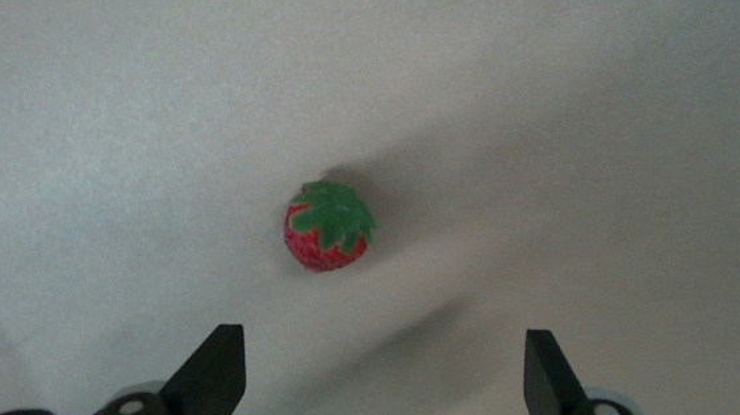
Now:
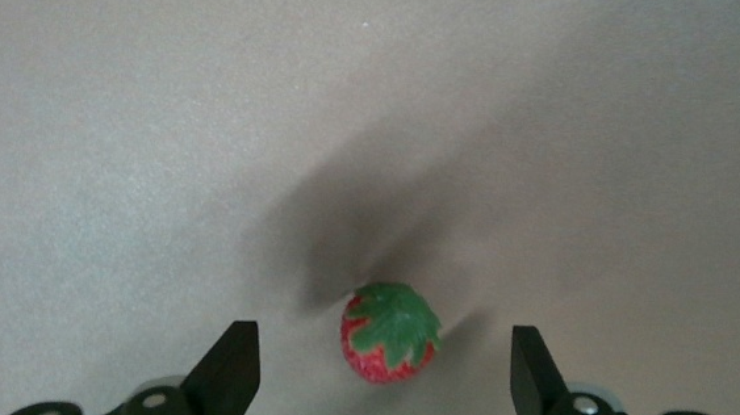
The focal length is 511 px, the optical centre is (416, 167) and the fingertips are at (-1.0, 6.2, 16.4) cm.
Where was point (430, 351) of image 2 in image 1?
[362, 244]
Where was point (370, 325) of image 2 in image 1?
[310, 210]
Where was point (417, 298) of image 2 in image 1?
[356, 198]
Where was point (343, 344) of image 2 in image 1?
[285, 227]
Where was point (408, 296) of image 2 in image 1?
[348, 193]
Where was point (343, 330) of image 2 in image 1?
[286, 214]
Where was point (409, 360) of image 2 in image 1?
[340, 246]
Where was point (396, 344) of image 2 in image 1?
[331, 229]
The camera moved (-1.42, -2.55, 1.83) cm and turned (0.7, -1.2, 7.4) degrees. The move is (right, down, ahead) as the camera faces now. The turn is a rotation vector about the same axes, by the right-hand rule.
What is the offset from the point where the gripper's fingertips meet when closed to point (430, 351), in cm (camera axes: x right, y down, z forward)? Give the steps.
Same point in image 1: (362, 244)
Lens distortion: small
Without the rotation = (362, 244) rotated by (-0.7, 1.2, -7.4) degrees = (383, 256)
Shift in y = 256 - 351 = -95 px
Pixels from centre = 256 - 167 = 89 px
Depth = (focal length * move down - pixels from centre * move ahead) / shift = (511 * (-2.55) - 89 * 1.83) / (-95) = (-1303.05 - 162.87) / (-95) = -1465.92 / (-95) = 15.4 cm
Right of the camera = (x - centre x) * depth / focal length = (430 - 416) * 15.4 / 511 = 0.4 cm
Down from the camera = (y - centre y) * depth / focal length = (351 - 167) * 15.4 / 511 = 5.5 cm
Offset = (right, down, depth) - fingertips = (0.4, 5.5, 15.4) - (-1.0, 6.2, 16.4) = (1.4, -0.7, -1.0) cm
Is that point where the fingertips would close? yes
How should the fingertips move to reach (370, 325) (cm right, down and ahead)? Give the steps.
Same point in image 1: (310, 210)
Lens distortion: small
Without the rotation = (310, 210) rotated by (-0.7, 1.2, -7.4) degrees = (328, 229)
Shift in y = 229 - 325 = -96 px
Pixels from centre = 229 - 167 = 62 px
Depth = (focal length * move down - pixels from centre * move ahead) / shift = (511 * (-2.55) - 62 * 1.83) / (-96) = (-1303.05 - 113.46) / (-96) = -1416.51 / (-96) = 14.8 cm
Right of the camera = (x - centre x) * depth / focal length = (370 - 416) * 14.8 / 511 = -1.3 cm
Down from the camera = (y - centre y) * depth / focal length = (325 - 167) * 14.8 / 511 = 4.6 cm
Offset = (right, down, depth) - fingertips = (-1.3, 4.6, 14.8) - (-1.0, 6.2, 16.4) = (-0.3, -1.6, -1.6) cm
Is that point where the fingertips would close? no
